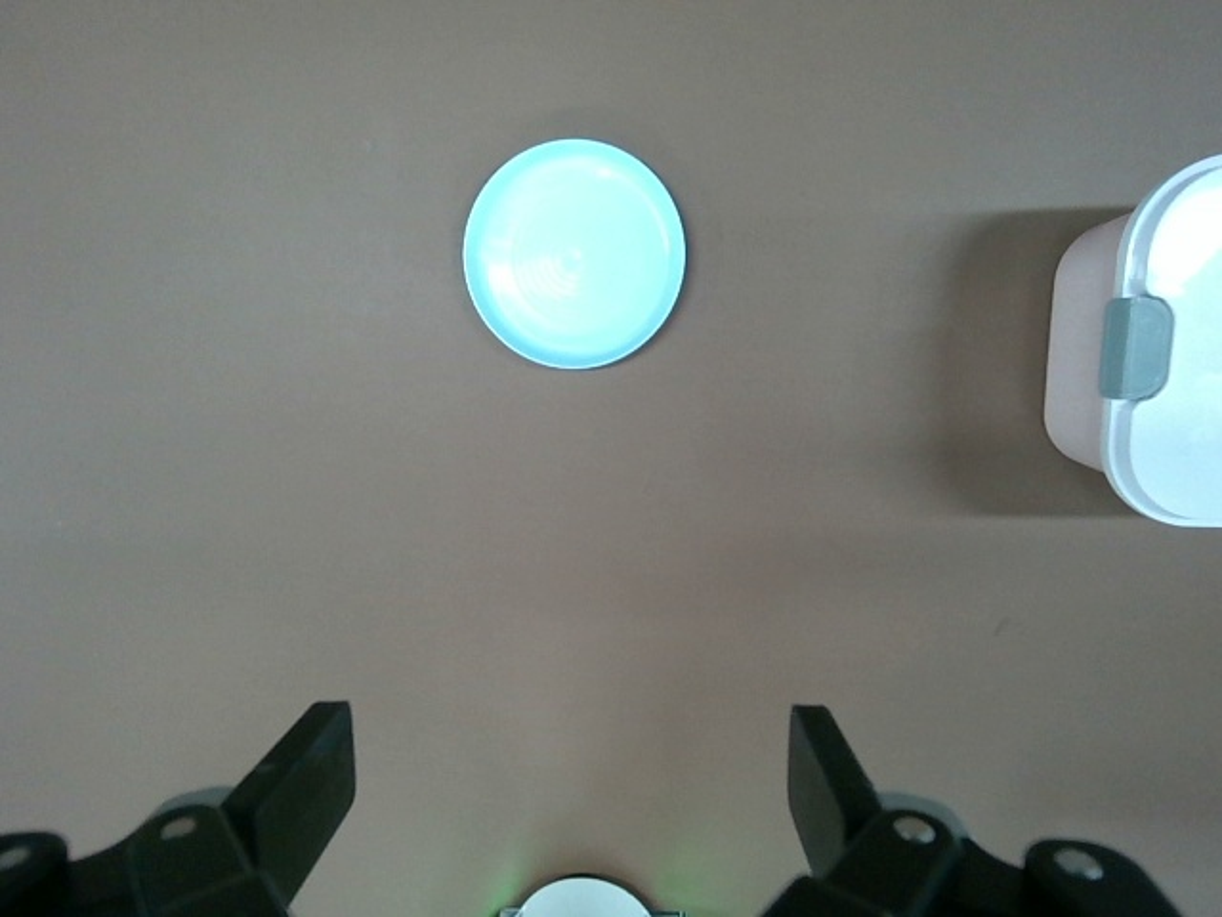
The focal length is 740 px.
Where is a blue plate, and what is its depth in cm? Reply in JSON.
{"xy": [575, 253], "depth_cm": 62.3}
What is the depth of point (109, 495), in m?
0.688
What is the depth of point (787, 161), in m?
0.609
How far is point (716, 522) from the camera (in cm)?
66.2
